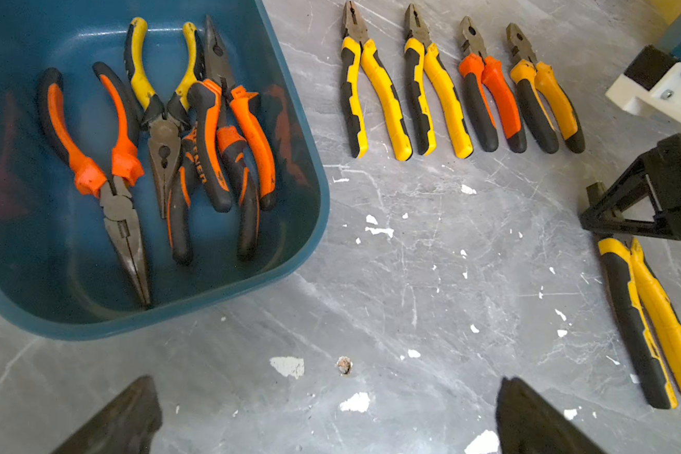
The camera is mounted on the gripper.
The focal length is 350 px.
Input: To crop away whatever lies beyond the yellow-handled pliers at (x=357, y=44), on the side opposite the orange-handled pliers at (x=122, y=224), which edge of the image would you trim, left or right?
Output: right
Input: In a depth image where larger numbers mean farther from the camera, which would have the larger value, the orange-handled pliers at (x=122, y=224) or the yellow-handled pliers at (x=357, y=44)?
Output: the yellow-handled pliers
Input: To put the orange-handled pliers at (x=122, y=224) at the image centre by turning the camera, should the camera turn right or left?
Output: left
Input: Suppose the gripper picks items starting from the bottom of the frame and working up. Which of the yellow-handled pliers at (x=357, y=44) or the orange-handled pliers at (x=122, y=224) does it pick first?
Output: the orange-handled pliers
Input: Suppose a radar at the camera lens pinged once. Would the echo off the orange-handled pliers at (x=122, y=224) arrive after the echo off the yellow-handled pliers at (x=357, y=44)?
Output: no
